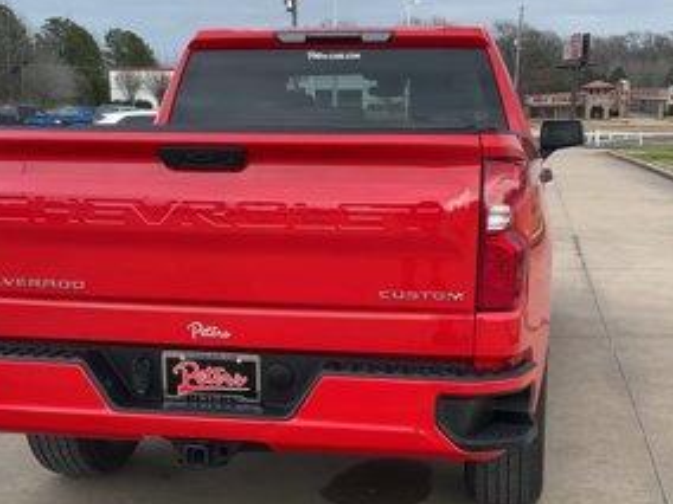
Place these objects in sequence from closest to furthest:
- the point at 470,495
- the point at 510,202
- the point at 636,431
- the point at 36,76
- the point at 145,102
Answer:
the point at 510,202
the point at 470,495
the point at 636,431
the point at 145,102
the point at 36,76

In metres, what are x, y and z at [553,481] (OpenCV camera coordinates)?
(0.95, 1.01, 4.81)

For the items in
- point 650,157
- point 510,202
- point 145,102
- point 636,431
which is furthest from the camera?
point 145,102

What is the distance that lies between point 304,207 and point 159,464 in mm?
2177

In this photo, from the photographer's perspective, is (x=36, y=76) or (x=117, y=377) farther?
(x=36, y=76)

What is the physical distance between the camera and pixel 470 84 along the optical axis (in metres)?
5.13

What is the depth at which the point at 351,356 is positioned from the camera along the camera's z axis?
11.4ft

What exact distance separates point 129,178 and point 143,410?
76cm

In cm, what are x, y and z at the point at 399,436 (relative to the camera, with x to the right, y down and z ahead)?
(19, 57, 340)

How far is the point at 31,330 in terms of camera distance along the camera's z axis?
3.67 meters

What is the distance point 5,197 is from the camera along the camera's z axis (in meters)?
3.57

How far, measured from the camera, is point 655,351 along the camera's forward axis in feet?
23.9

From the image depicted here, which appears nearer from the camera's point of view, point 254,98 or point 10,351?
point 10,351

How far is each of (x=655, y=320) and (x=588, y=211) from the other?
897 cm

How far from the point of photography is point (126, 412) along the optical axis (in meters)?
3.58

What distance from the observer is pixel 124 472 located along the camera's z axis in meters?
4.98

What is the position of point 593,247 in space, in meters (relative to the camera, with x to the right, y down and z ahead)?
(2.94, -0.05, 12.60)

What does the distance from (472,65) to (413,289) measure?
2.09 metres

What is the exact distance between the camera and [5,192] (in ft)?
11.7

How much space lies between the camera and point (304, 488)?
4.77 metres

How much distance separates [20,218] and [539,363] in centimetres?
184

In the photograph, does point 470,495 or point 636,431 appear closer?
point 470,495

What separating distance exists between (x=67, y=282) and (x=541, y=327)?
1.70 meters
